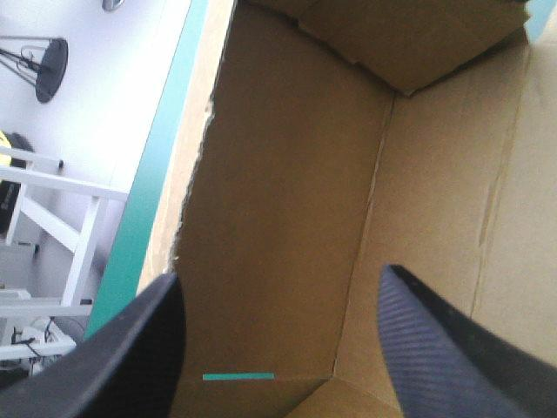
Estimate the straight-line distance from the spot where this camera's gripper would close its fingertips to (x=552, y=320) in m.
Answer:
0.232

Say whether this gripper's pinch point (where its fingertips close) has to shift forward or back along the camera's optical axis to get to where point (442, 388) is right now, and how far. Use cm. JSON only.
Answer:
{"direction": "back", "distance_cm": 4.1}

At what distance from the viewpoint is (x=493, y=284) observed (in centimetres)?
29.5

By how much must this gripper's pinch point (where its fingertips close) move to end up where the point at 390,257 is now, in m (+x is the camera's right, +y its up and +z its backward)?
(0.091, -0.025, -0.226)

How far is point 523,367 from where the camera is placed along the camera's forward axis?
0.071 m

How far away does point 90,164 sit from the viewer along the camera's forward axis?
2629mm

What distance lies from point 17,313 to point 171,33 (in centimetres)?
160.6

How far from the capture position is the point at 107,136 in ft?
8.432

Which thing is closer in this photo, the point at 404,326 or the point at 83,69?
the point at 404,326

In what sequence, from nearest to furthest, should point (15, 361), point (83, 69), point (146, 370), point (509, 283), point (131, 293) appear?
point (146, 370) → point (509, 283) → point (131, 293) → point (15, 361) → point (83, 69)

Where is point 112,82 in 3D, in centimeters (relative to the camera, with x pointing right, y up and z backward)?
(-99.6, 64.7, -265.8)

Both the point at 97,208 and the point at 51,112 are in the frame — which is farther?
the point at 51,112

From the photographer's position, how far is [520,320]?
0.921 feet

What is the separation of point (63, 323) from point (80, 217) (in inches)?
23.21

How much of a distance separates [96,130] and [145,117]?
514mm

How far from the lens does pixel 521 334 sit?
10.98 inches

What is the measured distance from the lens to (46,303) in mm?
2216

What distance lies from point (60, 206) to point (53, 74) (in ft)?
3.813

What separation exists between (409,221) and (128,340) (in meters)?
0.292

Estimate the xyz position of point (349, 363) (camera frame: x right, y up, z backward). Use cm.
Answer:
(6.0, -14.2, -35.0)

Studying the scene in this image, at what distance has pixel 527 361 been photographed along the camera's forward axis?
7.3cm

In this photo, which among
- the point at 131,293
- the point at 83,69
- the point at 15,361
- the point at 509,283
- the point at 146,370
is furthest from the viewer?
the point at 83,69

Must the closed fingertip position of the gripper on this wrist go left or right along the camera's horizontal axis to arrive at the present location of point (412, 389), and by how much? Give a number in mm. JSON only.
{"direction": "right", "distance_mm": 28}

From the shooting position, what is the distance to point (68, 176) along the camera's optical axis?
9.172 feet

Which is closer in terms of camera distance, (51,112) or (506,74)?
(506,74)

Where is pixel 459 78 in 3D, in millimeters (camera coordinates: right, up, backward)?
(144, 85, -338)

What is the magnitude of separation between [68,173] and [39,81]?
1.088 m
